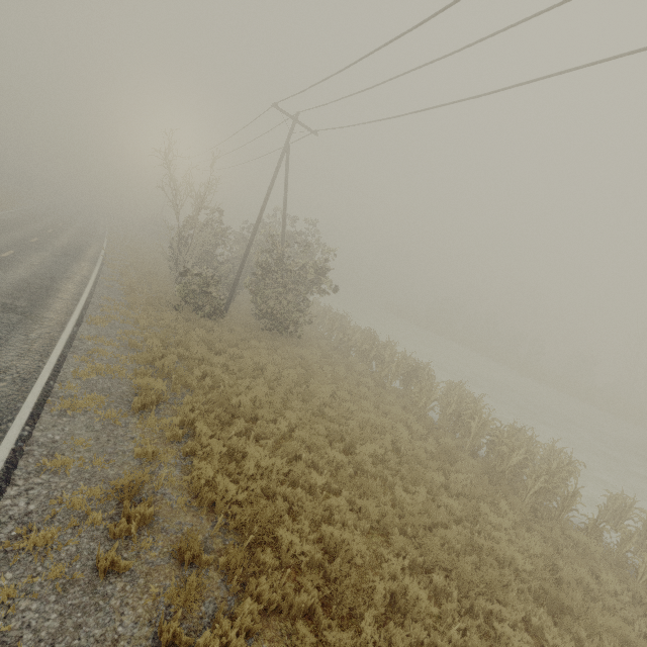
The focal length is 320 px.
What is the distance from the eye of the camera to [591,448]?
1948 cm

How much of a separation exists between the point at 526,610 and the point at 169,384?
401 inches

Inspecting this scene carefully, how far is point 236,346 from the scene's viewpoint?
50.7 ft

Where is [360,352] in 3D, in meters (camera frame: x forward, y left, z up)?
(19.14, -2.18, -1.70)

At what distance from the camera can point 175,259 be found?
70.4ft

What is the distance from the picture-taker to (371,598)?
18.1 ft

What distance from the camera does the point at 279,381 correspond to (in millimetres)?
12719

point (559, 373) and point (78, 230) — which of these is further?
point (559, 373)

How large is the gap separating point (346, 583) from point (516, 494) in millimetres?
7951

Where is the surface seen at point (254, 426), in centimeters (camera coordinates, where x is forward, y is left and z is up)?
(908, 194, -288)

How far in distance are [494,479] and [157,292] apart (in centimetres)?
1938

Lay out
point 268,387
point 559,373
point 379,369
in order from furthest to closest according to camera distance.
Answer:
point 559,373 > point 379,369 > point 268,387

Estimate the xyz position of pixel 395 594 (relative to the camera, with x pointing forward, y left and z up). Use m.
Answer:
(5.65, -1.26, -4.74)

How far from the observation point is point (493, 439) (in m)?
11.7

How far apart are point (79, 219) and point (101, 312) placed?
3314cm

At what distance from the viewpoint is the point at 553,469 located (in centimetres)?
1036

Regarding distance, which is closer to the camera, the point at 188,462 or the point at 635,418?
the point at 188,462

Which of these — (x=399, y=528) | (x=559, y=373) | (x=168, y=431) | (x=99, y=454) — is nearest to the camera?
(x=99, y=454)

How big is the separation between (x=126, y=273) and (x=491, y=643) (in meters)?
23.4

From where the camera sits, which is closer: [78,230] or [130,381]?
[130,381]

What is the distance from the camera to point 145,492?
6.01m
